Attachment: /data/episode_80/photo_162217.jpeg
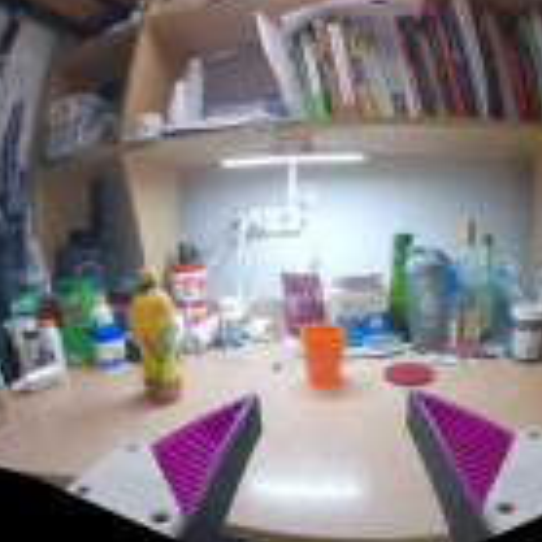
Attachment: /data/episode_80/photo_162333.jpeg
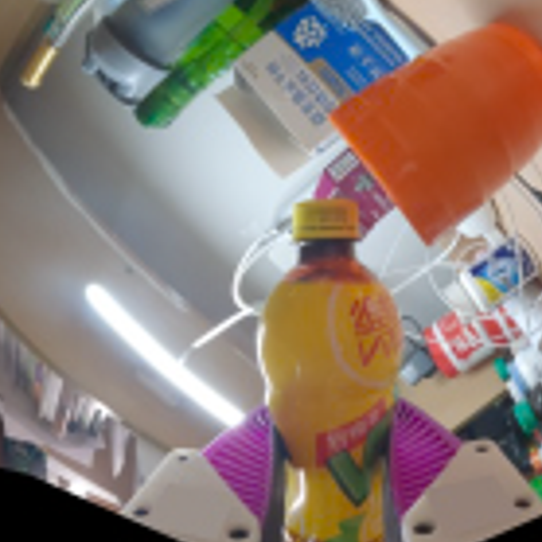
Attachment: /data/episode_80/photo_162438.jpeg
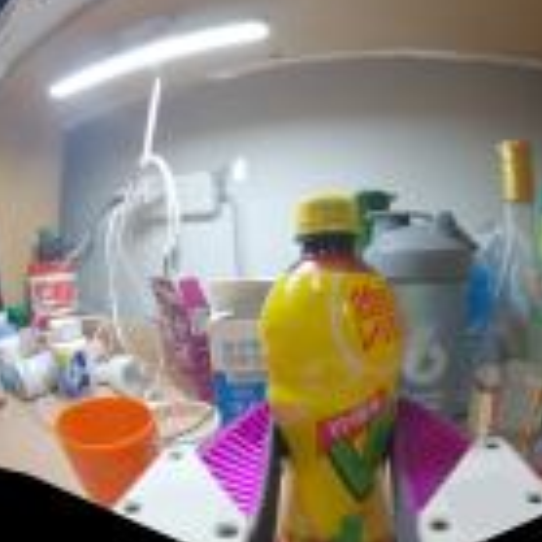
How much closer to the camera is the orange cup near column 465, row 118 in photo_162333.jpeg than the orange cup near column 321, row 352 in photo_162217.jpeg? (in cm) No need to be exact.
44 cm.
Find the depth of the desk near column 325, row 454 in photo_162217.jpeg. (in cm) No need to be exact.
36 cm.
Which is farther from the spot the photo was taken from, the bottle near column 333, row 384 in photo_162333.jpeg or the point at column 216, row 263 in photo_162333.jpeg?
The point at column 216, row 263 in photo_162333.jpeg.
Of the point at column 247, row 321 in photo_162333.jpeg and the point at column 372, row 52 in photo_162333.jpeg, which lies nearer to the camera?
The point at column 372, row 52 in photo_162333.jpeg.
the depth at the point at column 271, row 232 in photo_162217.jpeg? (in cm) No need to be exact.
100 cm.
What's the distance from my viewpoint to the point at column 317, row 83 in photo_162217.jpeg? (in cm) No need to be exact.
61 cm.
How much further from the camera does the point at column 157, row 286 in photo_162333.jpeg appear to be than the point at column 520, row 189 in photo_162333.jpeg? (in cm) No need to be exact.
34 cm.
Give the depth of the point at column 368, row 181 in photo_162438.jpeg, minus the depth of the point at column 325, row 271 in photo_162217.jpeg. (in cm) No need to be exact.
-45 cm.
